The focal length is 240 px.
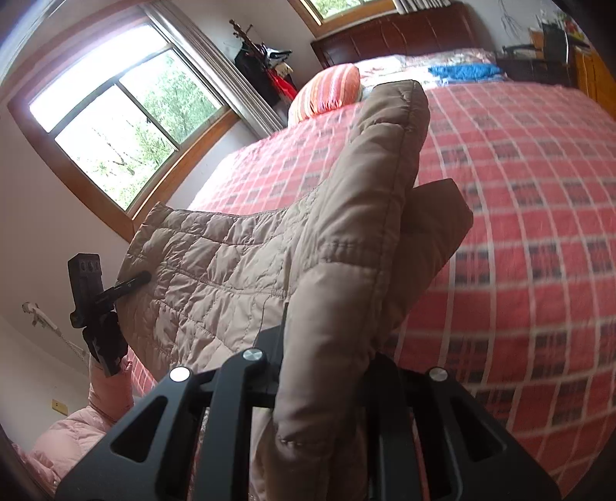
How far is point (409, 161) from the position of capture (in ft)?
0.304

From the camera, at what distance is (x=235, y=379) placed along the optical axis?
6.7cm

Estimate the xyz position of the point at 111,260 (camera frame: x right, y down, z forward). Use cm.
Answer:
(-133.8, 5.1, 119.1)

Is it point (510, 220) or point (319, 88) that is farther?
point (319, 88)

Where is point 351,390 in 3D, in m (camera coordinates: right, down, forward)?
(0.014, 0.045, 0.068)

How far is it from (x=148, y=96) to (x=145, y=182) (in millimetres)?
759

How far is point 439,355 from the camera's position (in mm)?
185

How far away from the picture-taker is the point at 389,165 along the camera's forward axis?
9.0 cm

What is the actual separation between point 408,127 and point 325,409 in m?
0.124

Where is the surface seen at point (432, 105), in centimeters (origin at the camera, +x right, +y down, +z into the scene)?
(29.1, -34.8, 42.2)

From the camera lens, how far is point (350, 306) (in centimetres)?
7.4

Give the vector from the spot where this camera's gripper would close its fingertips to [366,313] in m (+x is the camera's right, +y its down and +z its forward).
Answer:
(0.018, -0.017, -0.055)

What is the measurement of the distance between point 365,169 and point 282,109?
2.539m

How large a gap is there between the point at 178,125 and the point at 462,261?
212.4cm

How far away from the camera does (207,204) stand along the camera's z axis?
638mm

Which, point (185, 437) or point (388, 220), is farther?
point (388, 220)

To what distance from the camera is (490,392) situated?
138 mm

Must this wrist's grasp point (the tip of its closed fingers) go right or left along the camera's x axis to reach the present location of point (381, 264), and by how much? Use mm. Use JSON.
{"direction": "right", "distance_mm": 24}

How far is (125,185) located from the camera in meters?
1.281

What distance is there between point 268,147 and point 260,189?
241 millimetres

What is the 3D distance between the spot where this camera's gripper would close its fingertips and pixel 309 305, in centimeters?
5.4

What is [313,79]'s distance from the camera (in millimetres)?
1408

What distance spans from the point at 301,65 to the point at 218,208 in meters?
2.625

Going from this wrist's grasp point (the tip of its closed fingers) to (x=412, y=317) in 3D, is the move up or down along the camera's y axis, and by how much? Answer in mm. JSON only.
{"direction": "down", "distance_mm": 30}

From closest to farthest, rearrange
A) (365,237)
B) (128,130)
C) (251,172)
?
(365,237), (251,172), (128,130)

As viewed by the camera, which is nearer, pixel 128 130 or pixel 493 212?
pixel 493 212

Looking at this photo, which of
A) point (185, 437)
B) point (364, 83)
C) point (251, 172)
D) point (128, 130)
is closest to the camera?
point (185, 437)
